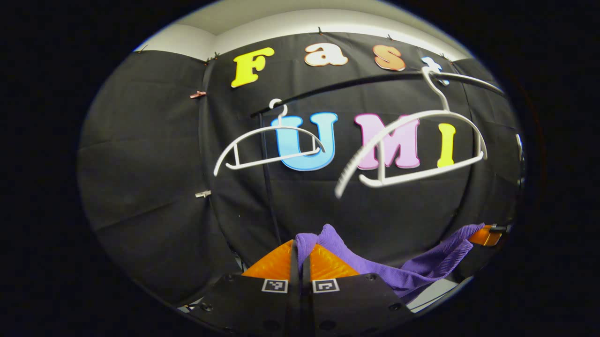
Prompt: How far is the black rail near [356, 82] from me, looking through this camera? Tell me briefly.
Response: It's roughly 8.5 inches from the lens.

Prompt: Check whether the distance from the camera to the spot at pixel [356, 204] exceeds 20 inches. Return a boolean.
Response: true

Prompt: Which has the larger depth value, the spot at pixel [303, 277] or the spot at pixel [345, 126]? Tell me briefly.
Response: The spot at pixel [345, 126].

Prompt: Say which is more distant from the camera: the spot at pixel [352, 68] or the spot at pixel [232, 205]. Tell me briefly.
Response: The spot at pixel [232, 205] is more distant.

